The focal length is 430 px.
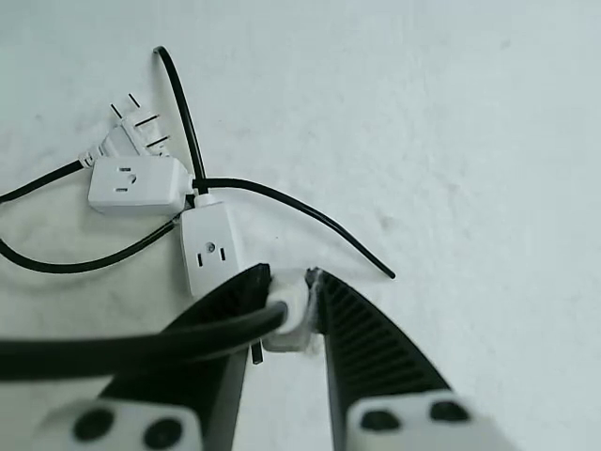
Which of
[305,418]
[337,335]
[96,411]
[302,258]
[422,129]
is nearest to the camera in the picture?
[96,411]

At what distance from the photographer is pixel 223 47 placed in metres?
0.29

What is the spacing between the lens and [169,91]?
0.913ft

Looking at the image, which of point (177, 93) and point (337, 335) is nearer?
point (337, 335)

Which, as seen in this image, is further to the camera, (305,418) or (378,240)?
(378,240)

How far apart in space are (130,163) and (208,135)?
52mm

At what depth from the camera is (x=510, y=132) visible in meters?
0.26

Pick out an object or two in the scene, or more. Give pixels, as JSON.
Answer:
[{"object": "white plug", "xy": [288, 318]}]

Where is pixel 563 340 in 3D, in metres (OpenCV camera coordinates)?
(0.138, 0.062, 0.220)

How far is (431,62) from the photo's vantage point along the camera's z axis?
0.28 metres

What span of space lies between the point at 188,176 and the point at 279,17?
0.14 m

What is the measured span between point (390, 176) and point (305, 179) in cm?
5.0

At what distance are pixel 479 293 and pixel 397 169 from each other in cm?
8.3

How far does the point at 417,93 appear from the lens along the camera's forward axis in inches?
10.86

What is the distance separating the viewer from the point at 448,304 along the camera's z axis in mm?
227

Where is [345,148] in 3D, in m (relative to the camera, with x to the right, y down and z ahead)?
(0.031, -0.043, 0.262)

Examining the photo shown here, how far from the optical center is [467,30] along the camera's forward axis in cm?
29.5

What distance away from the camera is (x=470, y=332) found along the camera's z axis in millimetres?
222
